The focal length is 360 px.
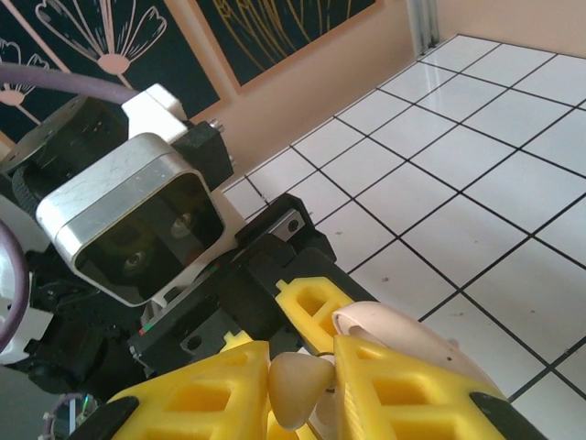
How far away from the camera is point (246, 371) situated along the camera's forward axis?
7.1 centimetres

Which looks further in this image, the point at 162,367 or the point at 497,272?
the point at 497,272

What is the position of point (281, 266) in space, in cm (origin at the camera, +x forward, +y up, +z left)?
(14.4, -1.7, 0.4)

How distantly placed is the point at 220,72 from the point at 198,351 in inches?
23.16

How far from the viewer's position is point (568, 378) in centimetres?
29.6

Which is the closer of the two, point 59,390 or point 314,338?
point 314,338

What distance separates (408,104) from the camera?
61.8 cm

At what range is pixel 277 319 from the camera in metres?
0.148

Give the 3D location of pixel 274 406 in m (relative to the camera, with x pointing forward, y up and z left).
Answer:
(0.082, -0.042, 0.004)

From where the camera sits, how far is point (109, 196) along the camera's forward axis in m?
0.096

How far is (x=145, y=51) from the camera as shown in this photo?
0.558 metres

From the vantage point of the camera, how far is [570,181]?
1.345 feet

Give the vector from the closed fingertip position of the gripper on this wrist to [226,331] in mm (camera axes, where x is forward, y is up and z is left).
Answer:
(37, -4, 26)

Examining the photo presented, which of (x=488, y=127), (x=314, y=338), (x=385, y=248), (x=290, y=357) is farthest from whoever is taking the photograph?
(x=488, y=127)

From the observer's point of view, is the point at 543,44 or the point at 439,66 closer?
the point at 543,44

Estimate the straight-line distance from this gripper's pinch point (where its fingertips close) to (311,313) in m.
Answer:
0.038

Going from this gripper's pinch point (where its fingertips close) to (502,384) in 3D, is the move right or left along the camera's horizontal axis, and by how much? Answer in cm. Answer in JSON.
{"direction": "right", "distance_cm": 17.9}

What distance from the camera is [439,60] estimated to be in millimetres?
669

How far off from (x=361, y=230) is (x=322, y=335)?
0.371m

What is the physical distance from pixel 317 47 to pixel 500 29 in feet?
1.047

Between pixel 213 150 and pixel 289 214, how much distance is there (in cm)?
6.0

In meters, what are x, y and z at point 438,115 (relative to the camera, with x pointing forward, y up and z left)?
(0.569, 0.170, -0.230)

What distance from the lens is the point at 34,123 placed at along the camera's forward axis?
53.6 cm

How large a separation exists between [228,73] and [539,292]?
0.559 meters

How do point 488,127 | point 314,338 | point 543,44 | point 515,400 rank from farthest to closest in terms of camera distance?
1. point 543,44
2. point 488,127
3. point 515,400
4. point 314,338

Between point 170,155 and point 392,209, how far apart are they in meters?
0.414

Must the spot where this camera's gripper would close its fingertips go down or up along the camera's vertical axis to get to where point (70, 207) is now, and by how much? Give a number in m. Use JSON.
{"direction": "up", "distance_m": 0.039}
